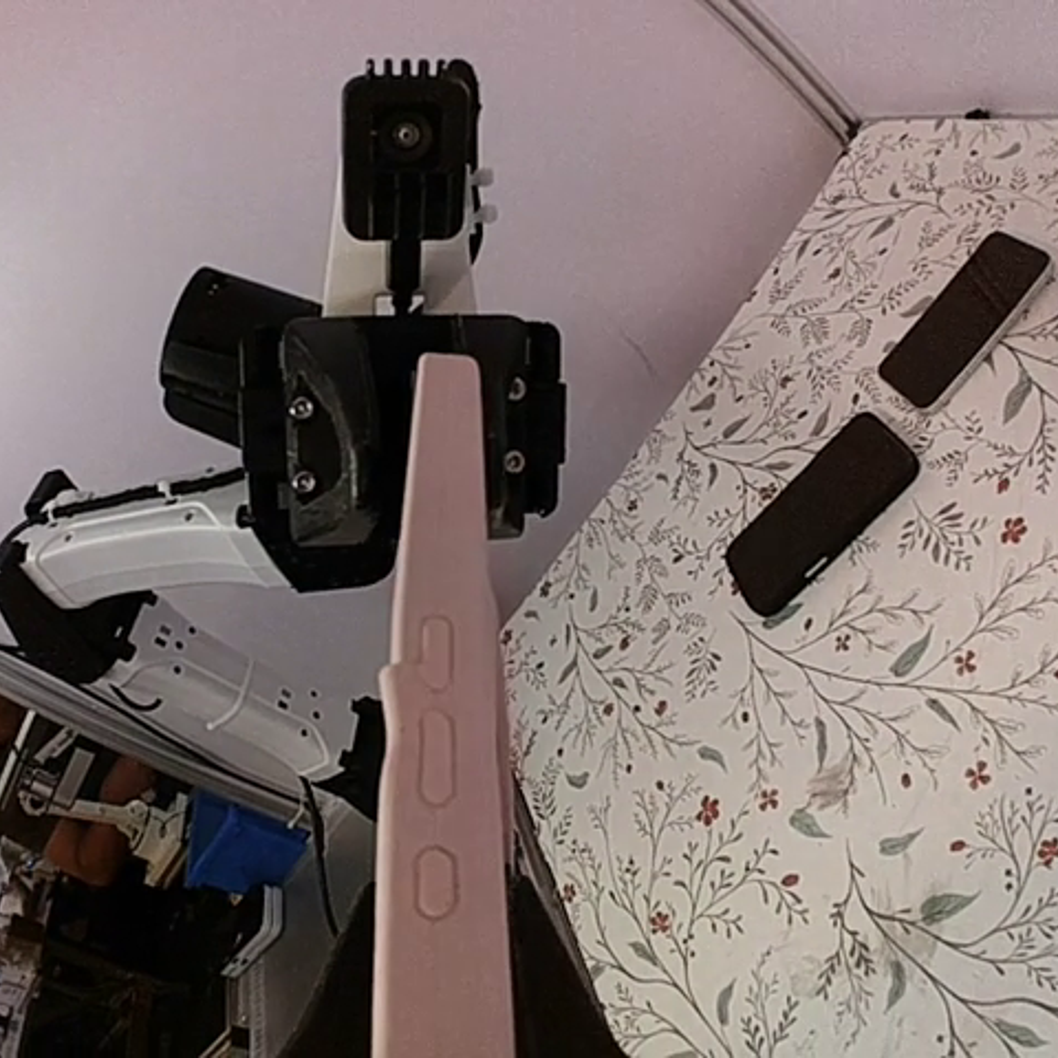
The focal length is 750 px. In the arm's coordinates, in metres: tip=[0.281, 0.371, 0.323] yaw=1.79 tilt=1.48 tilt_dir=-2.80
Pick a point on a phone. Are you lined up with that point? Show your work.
Phone: pixel (862, 468)
Where the gripper would land if it went straight down: (1041, 1013)
Error right in the picture: about 0.071 m (measured parallel to the ground, though from here the point appears left of the landing spot)
Error up in the picture: about 0.333 m
Picture right, in the arm's axes = (cos(yaw), sin(yaw)) = (cos(1.79), sin(1.79)) = (-0.217, 0.976)
Picture up, in the arm's axes = (-sin(yaw), cos(yaw)) = (-0.976, -0.217)
Move = error right * picture right + error up * picture up = 0.071 * (-0.217, 0.976) + 0.333 * (-0.976, -0.217) = (-0.340, -0.003) m
Goal = tip + move = (0.281, 0.371) + (-0.340, -0.003) = (-0.059, 0.368) m
Length of the move = sqrt((-0.340)^2 + (-0.003)^2) = 0.340 m
Lined up (within 0.02 m)? 0.340 >= 0.02, so no
